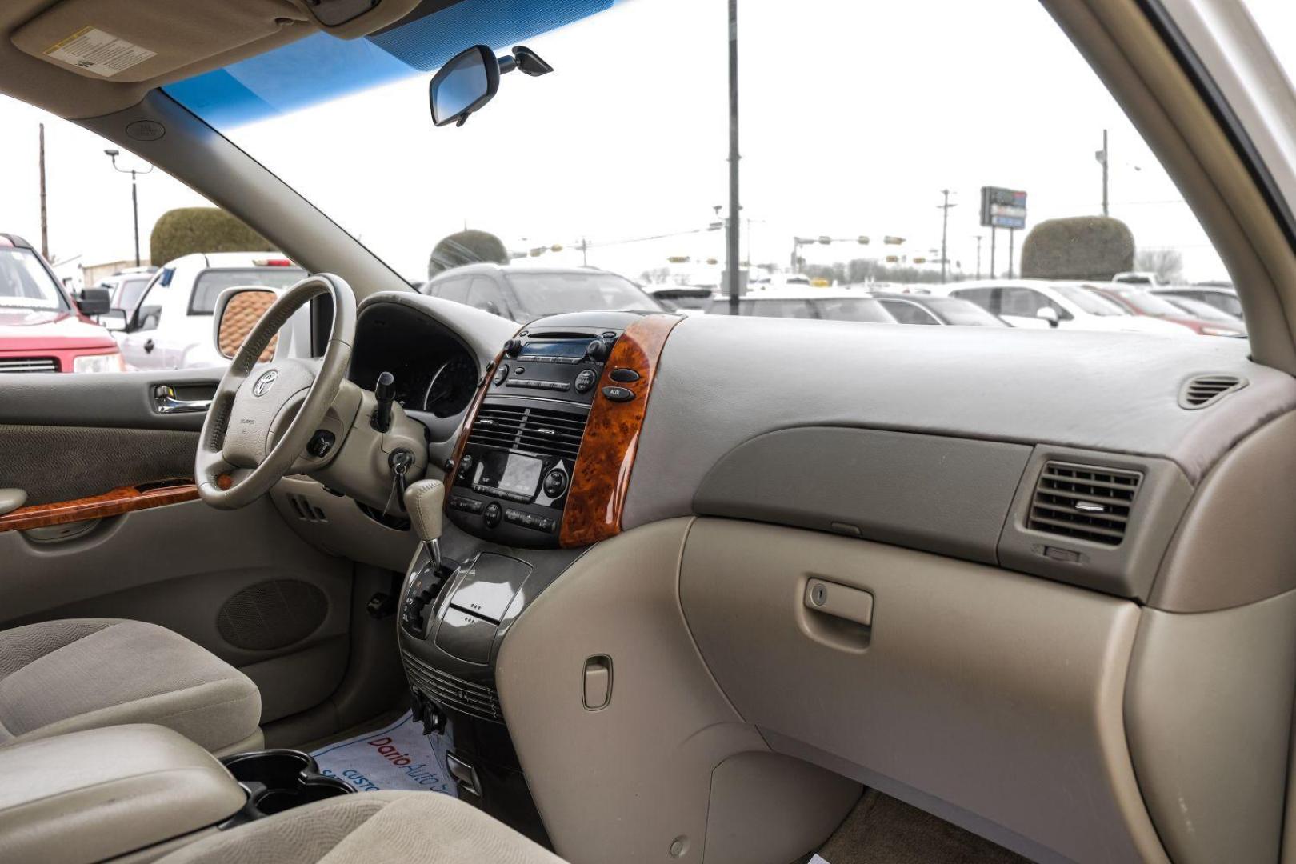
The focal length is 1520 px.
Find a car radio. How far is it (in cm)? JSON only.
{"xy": [530, 437], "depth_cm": 237.3}
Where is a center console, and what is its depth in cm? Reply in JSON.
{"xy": [524, 526], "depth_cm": 231.6}
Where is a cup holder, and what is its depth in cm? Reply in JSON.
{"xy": [280, 782], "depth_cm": 218.0}
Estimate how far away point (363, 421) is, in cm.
250.4
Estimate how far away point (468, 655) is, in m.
2.265
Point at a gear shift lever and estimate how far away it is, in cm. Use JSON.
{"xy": [426, 514], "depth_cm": 237.0}
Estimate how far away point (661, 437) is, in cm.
228.1
